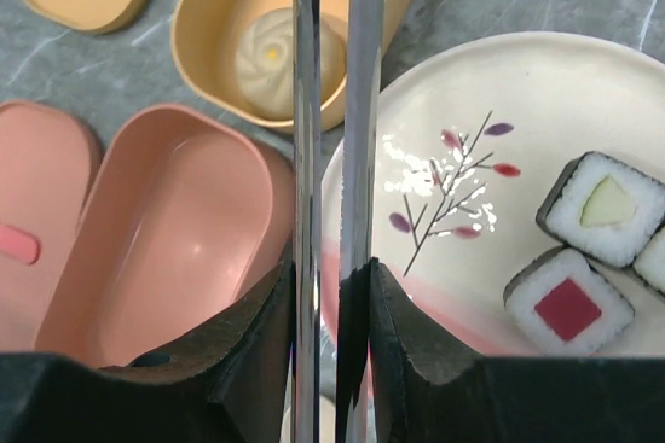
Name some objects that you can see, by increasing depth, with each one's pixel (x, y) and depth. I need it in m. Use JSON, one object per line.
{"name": "sushi roll", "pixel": [559, 301], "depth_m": 0.203}
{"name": "pink plastic container", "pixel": [184, 214], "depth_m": 0.285}

